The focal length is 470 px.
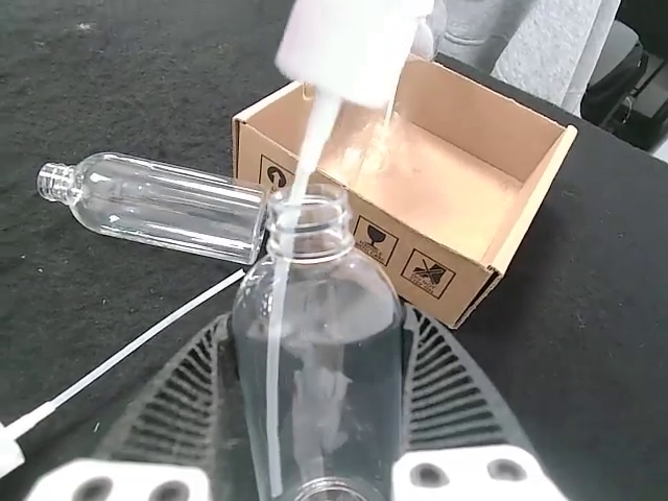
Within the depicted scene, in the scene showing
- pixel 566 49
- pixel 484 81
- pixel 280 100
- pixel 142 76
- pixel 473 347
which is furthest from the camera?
pixel 566 49

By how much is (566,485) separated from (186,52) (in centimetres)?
35.4

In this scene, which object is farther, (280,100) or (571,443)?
(280,100)

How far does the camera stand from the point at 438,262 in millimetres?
226

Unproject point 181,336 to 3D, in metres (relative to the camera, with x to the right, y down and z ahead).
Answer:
(-0.067, 0.042, 0.217)

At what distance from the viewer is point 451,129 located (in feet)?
1.160

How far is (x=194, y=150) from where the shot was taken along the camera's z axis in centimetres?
29.1

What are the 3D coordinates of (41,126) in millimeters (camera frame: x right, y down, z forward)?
(-167, -69, 278)

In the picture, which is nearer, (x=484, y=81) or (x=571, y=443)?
(x=571, y=443)

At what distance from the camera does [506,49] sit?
0.630m

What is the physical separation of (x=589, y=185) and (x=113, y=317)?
0.327m

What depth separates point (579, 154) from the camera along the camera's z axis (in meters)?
0.371

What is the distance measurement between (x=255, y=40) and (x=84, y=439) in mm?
313

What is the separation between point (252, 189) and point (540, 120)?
0.692 feet

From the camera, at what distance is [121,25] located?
0.357m

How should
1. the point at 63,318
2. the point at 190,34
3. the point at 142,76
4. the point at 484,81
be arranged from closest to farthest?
the point at 63,318
the point at 142,76
the point at 190,34
the point at 484,81

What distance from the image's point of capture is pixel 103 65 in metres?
0.324

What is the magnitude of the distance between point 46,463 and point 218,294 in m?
0.095

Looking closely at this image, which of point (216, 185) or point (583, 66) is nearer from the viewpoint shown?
point (216, 185)

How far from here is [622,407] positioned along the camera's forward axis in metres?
0.241

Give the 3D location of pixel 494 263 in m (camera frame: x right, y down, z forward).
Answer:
(0.075, 0.008, 0.215)

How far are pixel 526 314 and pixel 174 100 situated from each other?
25.6 centimetres

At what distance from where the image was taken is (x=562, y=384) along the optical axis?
0.791ft
